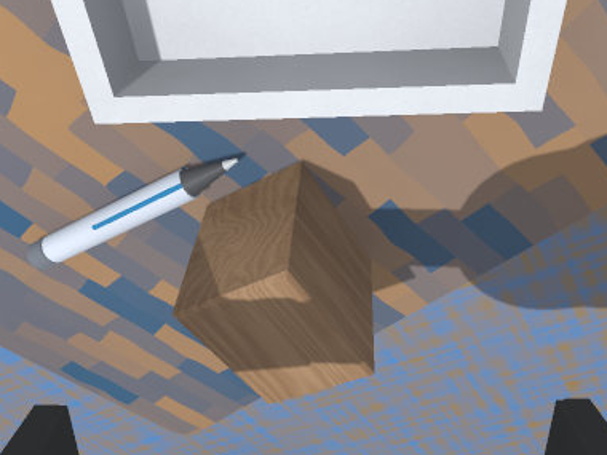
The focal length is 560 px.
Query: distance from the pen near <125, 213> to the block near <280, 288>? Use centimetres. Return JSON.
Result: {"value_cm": 6.7}
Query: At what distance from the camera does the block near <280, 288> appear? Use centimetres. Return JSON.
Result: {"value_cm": 13.5}
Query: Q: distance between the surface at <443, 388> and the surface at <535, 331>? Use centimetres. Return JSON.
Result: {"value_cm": 4.9}
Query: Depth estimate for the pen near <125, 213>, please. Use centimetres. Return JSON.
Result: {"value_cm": 17.5}
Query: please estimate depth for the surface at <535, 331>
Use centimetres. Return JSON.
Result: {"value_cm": 21.2}
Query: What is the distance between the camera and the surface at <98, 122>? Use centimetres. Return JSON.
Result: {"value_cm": 13.8}
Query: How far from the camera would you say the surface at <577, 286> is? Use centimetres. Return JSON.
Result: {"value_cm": 19.5}
